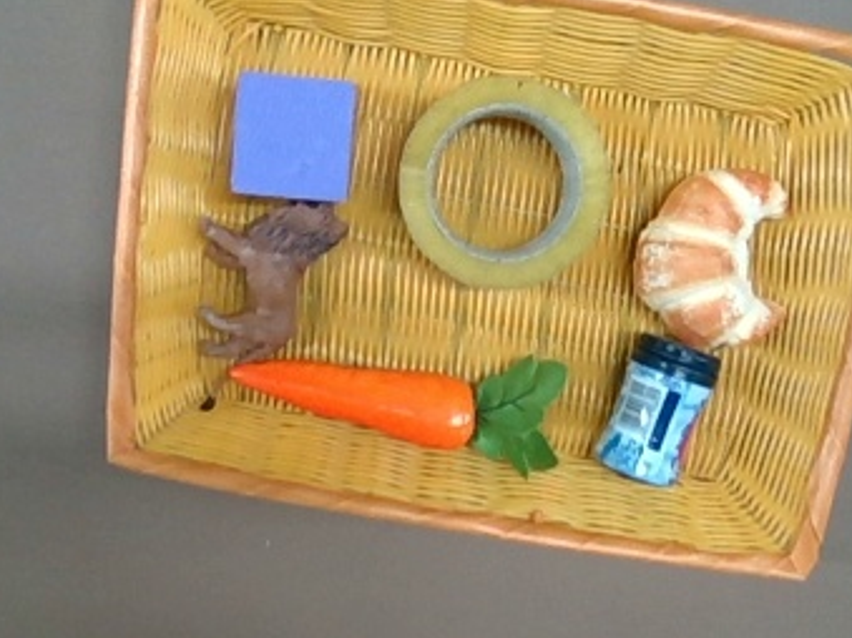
With a barrier placed midway between the tape and the croissant, which side of it in the image, left or right, would the arm reach to grab the tape? Answer in JSON.
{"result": "left"}
In a swap of the tape and the croissant, is the tape's trip across the image toward the left or right? Answer in JSON.
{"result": "right"}
If the camera rolled a full turn around its lens axis, which side of the image would the basket at pixel <689, 89> be on, left or right? Answer in JSON.
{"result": "right"}
To describe the tape compared to the basket at pixel <689, 89> in real life, which word is accurate, smaller or bigger? Answer in JSON.
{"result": "smaller"}
After a quarter turn clockwise of the image, which of the croissant or the tape lies closer to the right edge? Answer in JSON.
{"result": "the tape"}
In a largest-first ranking, would it be wrong to place the tape behind the basket at pixel <689, 89>? Answer in JSON.
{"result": "no"}
